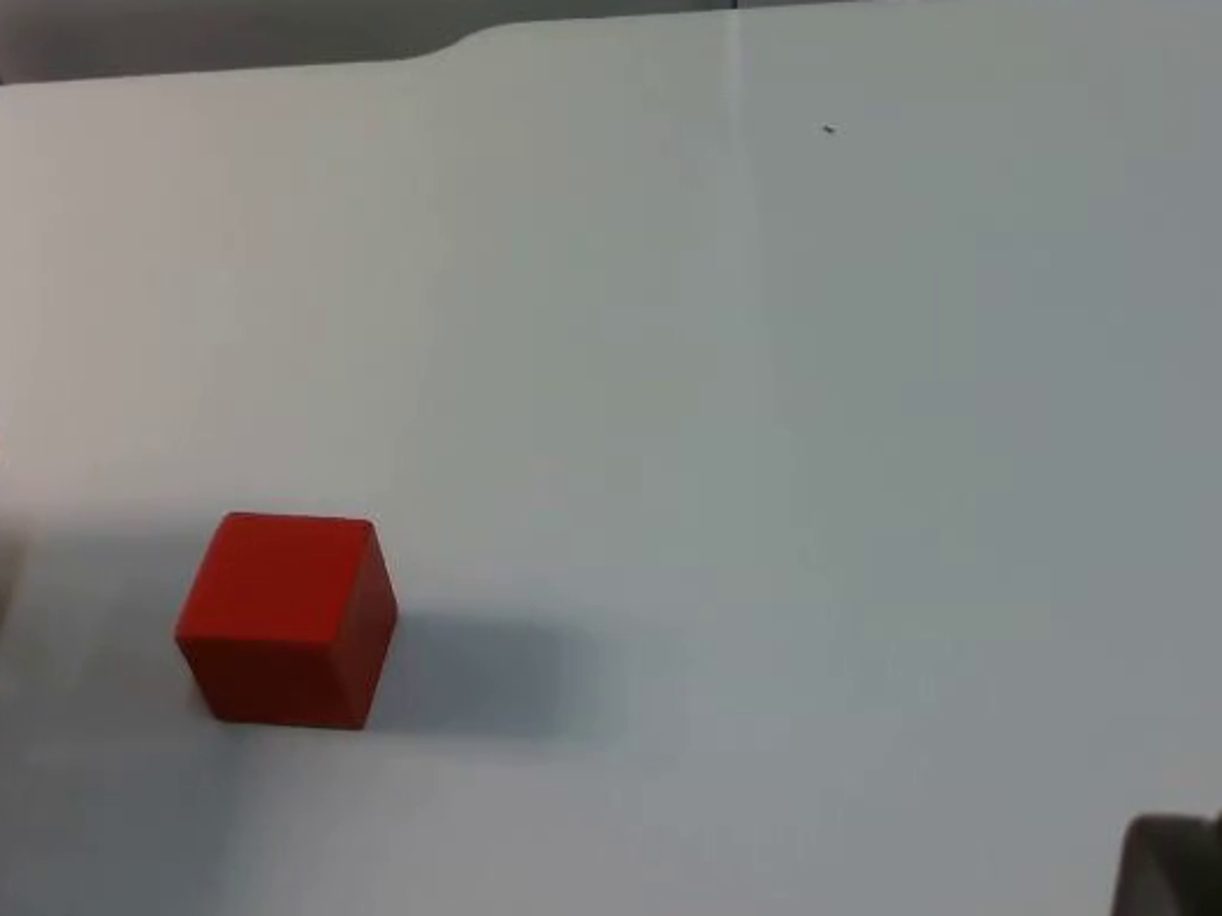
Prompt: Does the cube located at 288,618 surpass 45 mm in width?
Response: Yes.

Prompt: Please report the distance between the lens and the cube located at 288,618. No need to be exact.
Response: About 43 cm.

